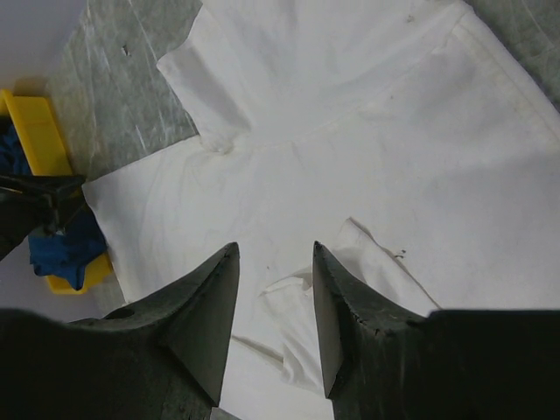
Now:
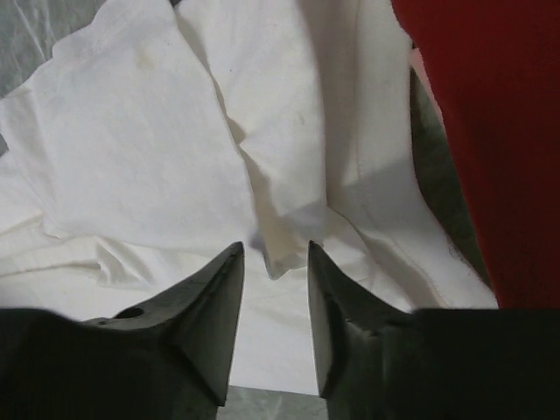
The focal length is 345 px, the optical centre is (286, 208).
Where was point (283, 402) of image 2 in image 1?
out of view
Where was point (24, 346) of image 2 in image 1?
on the gripper
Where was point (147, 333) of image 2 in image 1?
on the gripper
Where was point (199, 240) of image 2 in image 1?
hidden
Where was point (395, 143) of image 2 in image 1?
out of view
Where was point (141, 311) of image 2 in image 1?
on the gripper
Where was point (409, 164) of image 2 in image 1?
out of view
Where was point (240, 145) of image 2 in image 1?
hidden
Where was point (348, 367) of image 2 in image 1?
on the gripper
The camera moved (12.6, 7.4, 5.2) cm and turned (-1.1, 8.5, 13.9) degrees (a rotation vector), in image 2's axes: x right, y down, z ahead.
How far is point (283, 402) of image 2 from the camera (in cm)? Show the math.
In image 1: out of view, so can't triangulate
Depth ≈ 26.5 cm
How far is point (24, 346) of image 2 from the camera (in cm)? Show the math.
In image 1: it moves with the camera, so can't triangulate
Depth ≈ 3.3 cm
